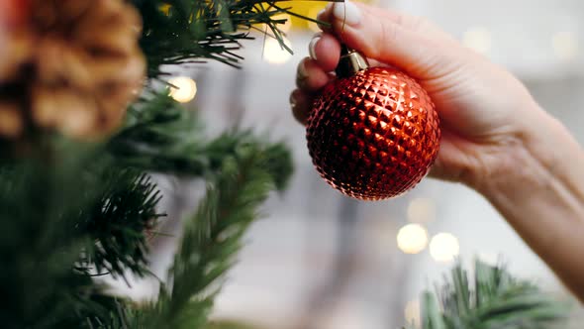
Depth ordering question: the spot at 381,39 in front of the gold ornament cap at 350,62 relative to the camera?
no
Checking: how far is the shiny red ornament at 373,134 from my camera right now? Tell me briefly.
The shiny red ornament at 373,134 sits about 0.22 meters away.
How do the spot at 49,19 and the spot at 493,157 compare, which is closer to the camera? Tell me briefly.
The spot at 49,19 is nearer.
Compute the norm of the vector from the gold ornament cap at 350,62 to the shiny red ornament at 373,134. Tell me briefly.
It's about 0.05 meters.
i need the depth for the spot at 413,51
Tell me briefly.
Approximately 0.31 meters.
